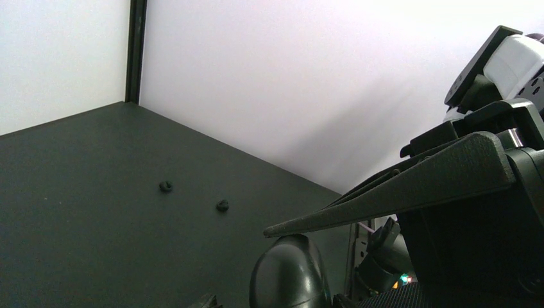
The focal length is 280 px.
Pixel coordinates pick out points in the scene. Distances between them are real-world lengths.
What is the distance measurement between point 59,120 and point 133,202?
1.066ft

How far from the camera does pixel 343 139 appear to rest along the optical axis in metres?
0.740

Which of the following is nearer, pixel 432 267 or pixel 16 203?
pixel 432 267

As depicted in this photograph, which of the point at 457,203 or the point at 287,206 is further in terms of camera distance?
the point at 287,206

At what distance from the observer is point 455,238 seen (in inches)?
4.65

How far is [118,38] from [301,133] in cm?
55.0

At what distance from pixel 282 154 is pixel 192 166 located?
0.882ft

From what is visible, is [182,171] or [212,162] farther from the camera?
[212,162]

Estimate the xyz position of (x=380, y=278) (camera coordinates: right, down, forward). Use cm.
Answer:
(17.4, 20.1, 45.7)

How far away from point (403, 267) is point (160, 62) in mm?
786

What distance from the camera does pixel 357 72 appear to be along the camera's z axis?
66.6 centimetres

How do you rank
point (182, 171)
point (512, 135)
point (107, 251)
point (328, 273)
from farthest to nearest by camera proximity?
point (182, 171)
point (328, 273)
point (107, 251)
point (512, 135)

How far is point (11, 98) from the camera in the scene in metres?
0.555

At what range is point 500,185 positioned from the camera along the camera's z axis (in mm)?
88

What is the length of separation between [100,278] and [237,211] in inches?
10.11

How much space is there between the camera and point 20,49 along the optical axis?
0.535 meters

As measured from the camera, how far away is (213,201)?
56.9 cm

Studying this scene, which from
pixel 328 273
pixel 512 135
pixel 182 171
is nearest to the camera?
pixel 512 135

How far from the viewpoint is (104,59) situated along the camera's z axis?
0.725 metres

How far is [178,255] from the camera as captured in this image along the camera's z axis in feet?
1.434

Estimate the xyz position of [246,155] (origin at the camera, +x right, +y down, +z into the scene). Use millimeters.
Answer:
(-76, -2, 766)

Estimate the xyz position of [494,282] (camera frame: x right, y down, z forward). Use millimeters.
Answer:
(83, 47, 103)

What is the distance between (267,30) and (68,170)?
1.727ft
